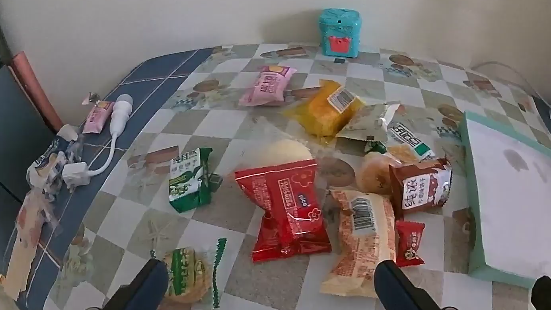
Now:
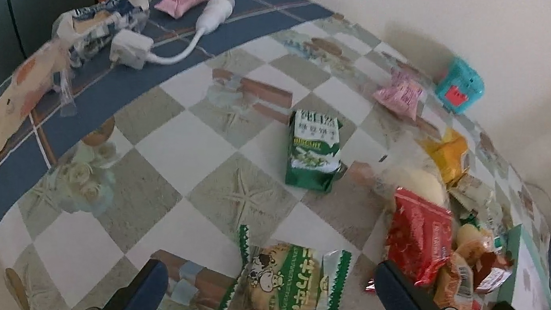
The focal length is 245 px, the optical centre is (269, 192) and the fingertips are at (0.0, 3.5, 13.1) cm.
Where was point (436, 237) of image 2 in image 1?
[286, 191]
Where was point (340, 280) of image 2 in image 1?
[218, 261]
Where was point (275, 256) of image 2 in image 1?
[166, 261]
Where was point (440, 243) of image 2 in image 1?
[293, 194]
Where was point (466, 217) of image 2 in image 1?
[368, 148]
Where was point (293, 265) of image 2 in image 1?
[177, 262]
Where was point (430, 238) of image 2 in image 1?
[279, 195]
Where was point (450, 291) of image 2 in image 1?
[346, 229]
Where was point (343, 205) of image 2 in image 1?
[224, 206]
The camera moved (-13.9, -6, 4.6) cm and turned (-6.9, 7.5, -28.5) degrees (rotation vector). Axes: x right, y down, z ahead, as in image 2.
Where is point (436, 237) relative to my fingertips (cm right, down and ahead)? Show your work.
Match in image 1: (286, 191)
Lens distortion: too large to triangulate
Depth: about 15.7 cm
Right of the camera: about 13.1 cm
Down from the camera: about 3.6 cm
Offset = (right, down, depth) - fingertips = (13.1, 3.6, 15.7) - (0.0, 3.5, 13.1) = (13.1, 0.1, 2.6) cm
Between the fingers? no
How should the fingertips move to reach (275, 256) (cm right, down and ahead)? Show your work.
Match in image 1: (166, 261)
Lens distortion: too large to triangulate
Depth: about 14.9 cm
Right of the camera = (x - centre x) * depth / focal length = (275 - 269) * 14.9 / 245 = 0.4 cm
Down from the camera = (y - centre y) * depth / focal length = (256 - 192) * 14.9 / 245 = 3.9 cm
Offset = (right, down, depth) - fingertips = (0.4, 3.9, 14.9) - (0.0, 3.5, 13.1) = (0.4, 0.4, 1.8) cm
Between the fingers? no
